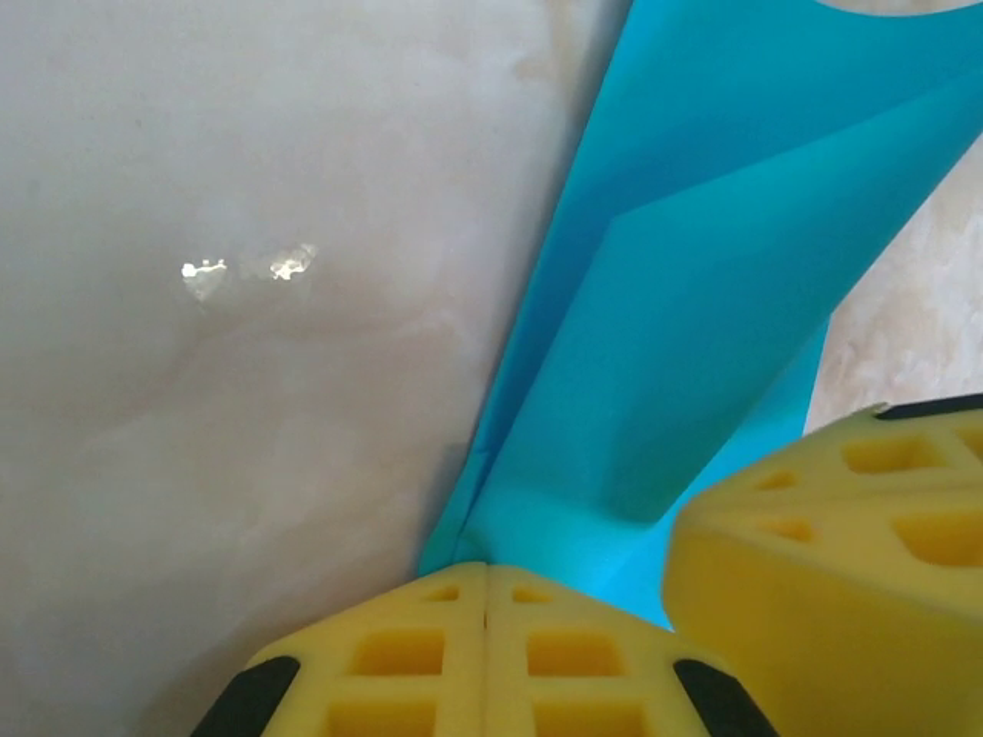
Operator: Operator question: how far should I jog the arm left/right and up/down to center on the paper at pixel column 707, row 307?
Robot: Needs 3.9 cm to the right and 3.6 cm up to point at the paper at pixel column 707, row 307.
Operator: please estimate depth for the paper at pixel column 707, row 307
Robot: 10.7 cm or so.
